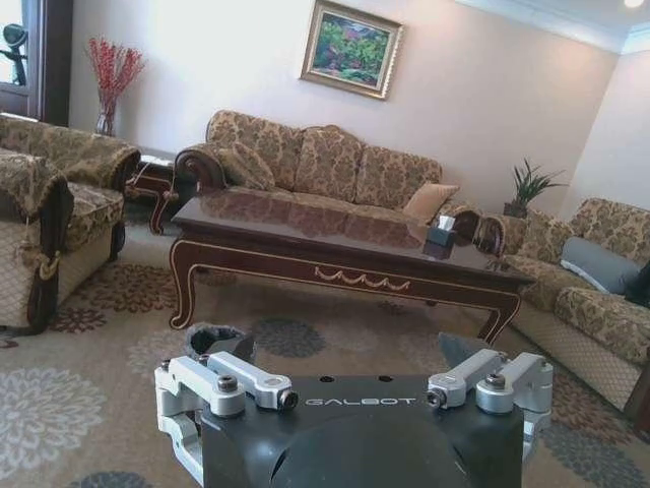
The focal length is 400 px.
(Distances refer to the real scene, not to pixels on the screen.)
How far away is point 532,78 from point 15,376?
14.534ft

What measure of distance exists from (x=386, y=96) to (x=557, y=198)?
2.189m

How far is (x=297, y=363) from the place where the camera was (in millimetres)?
1737

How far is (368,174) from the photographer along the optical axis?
3.517 m

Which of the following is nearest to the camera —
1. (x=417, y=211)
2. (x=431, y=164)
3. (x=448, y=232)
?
(x=448, y=232)

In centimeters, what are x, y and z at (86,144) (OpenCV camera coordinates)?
(-125.5, -55.2, 208.0)

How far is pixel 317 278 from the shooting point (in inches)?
71.24

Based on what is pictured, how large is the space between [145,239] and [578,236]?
3117mm

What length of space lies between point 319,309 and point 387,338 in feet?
1.389

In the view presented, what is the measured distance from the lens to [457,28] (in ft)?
11.739

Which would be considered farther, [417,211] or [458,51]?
[458,51]

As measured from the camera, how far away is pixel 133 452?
1.117 meters

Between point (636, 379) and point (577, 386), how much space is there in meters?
0.314

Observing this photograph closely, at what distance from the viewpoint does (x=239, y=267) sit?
173.8cm

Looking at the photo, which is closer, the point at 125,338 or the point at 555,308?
the point at 125,338

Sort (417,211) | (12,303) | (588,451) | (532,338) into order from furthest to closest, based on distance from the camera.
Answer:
(417,211), (532,338), (588,451), (12,303)

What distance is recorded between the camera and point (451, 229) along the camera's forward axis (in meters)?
2.247

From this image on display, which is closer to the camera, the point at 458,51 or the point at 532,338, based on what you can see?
the point at 532,338

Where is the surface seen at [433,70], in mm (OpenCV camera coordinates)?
(984, -1649, 3654)

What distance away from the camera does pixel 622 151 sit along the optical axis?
3688 mm

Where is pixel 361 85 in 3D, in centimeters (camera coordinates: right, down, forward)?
(31.5, -148.1, 359.7)

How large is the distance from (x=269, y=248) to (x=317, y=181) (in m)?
1.824

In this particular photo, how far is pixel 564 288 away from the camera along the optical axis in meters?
2.242
